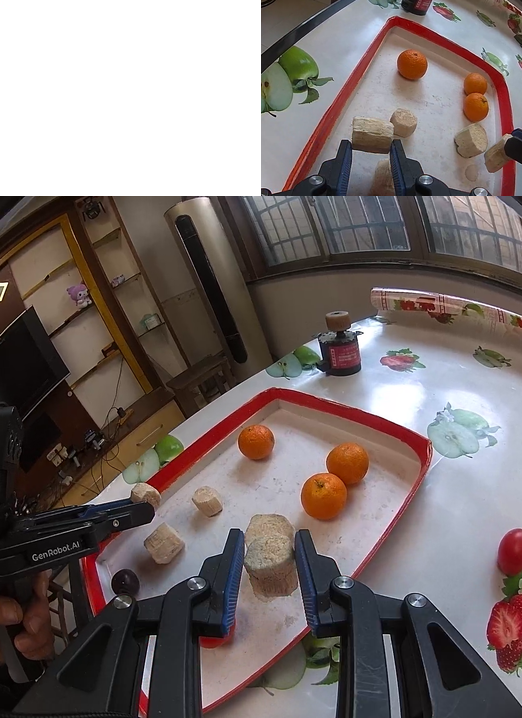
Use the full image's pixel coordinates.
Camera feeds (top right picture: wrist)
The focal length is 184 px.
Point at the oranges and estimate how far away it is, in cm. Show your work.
Pixel: (412, 64)
Edges: (412, 49), (412, 80)
Size in pixels = 80 - 49 = 31 px
Physical size ~ 3.6 cm
Distance from the camera = focal length * physical size / size in pixels = 184 * 3.6 / 31 = 21.4 cm
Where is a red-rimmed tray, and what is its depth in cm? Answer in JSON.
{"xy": [505, 93], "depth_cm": 22.3}
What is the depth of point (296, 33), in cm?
20.2
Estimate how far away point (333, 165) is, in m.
0.093
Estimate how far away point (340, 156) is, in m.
0.101
